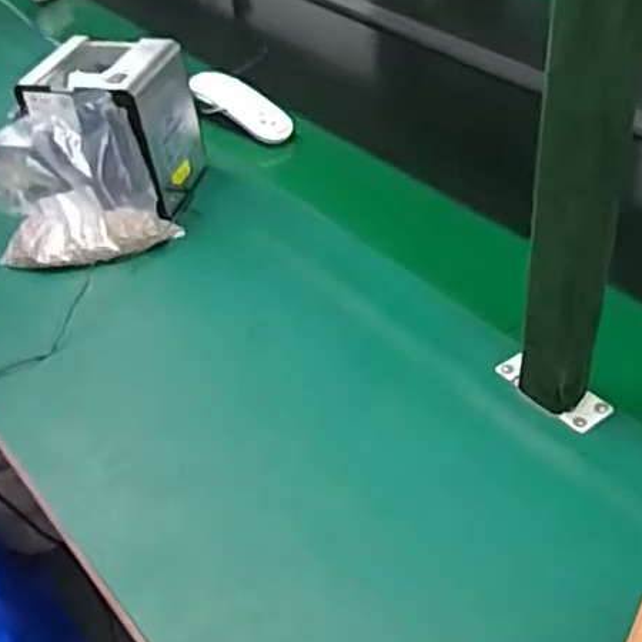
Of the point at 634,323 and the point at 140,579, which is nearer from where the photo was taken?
the point at 140,579

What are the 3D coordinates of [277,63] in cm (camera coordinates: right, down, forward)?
(-10.1, -65.7, 223.8)

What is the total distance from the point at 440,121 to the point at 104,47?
1.522 meters

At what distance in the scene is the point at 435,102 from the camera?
231.4cm

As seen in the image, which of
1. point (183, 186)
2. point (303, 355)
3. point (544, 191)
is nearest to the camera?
point (544, 191)

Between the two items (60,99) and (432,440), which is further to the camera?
(60,99)

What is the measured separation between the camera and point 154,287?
32.41 inches

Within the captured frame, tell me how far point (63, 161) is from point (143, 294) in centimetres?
14.8

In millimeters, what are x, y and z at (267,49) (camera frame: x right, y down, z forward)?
(-123, -672, 2178)

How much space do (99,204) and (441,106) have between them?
5.361 feet

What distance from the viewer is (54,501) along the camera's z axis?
0.608 meters

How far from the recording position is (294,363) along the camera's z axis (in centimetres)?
71.2

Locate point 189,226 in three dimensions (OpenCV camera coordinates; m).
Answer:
(-0.135, -0.096, 0.900)

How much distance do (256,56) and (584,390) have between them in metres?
1.742

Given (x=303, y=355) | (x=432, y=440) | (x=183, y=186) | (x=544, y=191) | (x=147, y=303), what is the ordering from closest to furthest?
(x=544, y=191), (x=432, y=440), (x=303, y=355), (x=147, y=303), (x=183, y=186)

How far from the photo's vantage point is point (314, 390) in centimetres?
68.7

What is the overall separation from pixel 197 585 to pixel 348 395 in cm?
20.5

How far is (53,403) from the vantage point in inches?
26.95

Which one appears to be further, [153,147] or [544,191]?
[153,147]

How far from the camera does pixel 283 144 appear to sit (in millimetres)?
1021

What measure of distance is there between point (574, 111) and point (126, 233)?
1.635 feet

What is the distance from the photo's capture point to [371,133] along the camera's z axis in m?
2.375

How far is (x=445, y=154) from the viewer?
235.1 cm
